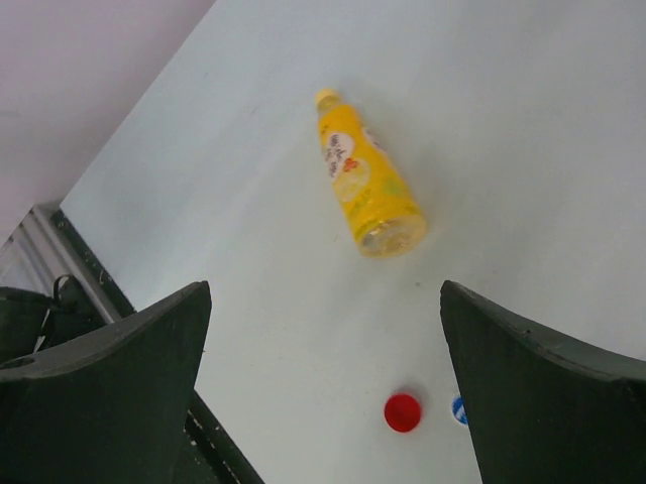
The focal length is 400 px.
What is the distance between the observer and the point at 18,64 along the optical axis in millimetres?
583

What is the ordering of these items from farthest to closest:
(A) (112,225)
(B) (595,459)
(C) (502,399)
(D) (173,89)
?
(D) (173,89) > (A) (112,225) > (C) (502,399) > (B) (595,459)

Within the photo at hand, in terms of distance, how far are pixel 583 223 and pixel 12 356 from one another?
58.9 centimetres

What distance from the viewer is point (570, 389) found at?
0.224 ft

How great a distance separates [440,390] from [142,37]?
72.5 cm

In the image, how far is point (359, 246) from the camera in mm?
369

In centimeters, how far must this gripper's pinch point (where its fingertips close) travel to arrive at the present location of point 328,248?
28.9

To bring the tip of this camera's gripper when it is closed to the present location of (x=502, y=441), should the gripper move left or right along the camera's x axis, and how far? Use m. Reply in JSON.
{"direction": "right", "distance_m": 0.044}

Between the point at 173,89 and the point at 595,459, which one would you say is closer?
the point at 595,459

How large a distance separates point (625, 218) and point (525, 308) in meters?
0.11

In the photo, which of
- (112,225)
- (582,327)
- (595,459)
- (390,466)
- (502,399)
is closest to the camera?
(595,459)

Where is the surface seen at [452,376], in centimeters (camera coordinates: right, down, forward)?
(11.1, 11.7, 34.8)

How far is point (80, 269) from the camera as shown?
0.59 meters

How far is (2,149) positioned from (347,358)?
64.8 cm

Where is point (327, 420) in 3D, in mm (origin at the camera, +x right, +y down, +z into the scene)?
(0, 171, 379)

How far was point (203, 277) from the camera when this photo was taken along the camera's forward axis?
0.50 meters

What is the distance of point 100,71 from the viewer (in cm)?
66.0

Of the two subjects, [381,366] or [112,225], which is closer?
[381,366]

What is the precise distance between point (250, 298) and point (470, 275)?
242 millimetres

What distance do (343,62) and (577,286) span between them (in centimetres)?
38.3

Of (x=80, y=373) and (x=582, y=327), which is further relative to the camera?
(x=582, y=327)

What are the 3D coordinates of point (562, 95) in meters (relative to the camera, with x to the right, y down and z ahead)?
(0.233, -0.148, 0.386)

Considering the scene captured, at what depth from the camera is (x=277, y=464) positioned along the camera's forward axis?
386mm

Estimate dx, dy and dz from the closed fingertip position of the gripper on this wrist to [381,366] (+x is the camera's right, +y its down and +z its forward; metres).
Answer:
(0.052, 0.100, 0.226)

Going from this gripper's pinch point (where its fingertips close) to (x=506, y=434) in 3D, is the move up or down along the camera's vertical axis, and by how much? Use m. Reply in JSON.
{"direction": "down", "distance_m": 0.029}

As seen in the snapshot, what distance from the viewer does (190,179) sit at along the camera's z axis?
56.2cm

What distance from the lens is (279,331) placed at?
43.0 centimetres
